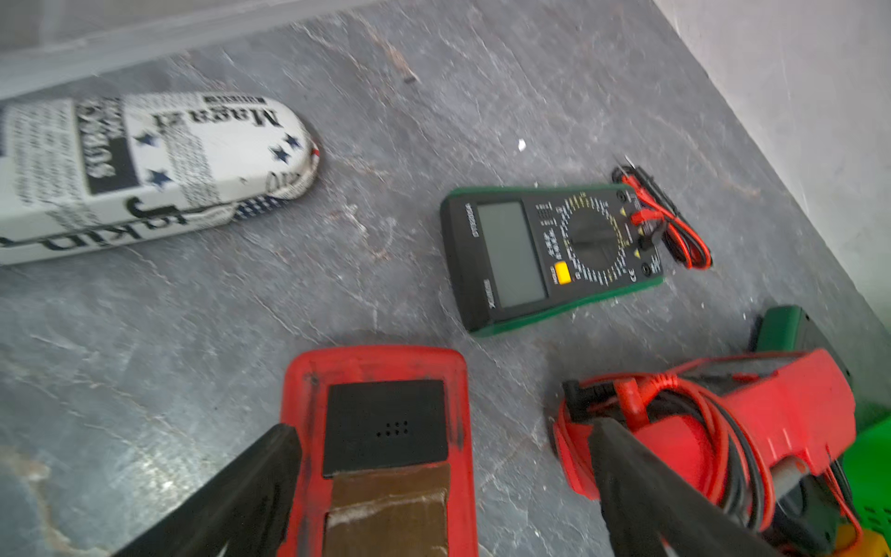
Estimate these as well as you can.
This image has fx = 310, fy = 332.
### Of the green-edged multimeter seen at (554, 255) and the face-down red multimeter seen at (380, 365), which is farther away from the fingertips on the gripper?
green-edged multimeter

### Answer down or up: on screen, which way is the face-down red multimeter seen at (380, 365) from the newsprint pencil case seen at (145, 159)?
down

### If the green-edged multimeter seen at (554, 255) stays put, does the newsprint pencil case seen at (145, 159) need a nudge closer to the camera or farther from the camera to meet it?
farther

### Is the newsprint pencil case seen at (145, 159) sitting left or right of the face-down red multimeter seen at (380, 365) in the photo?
left

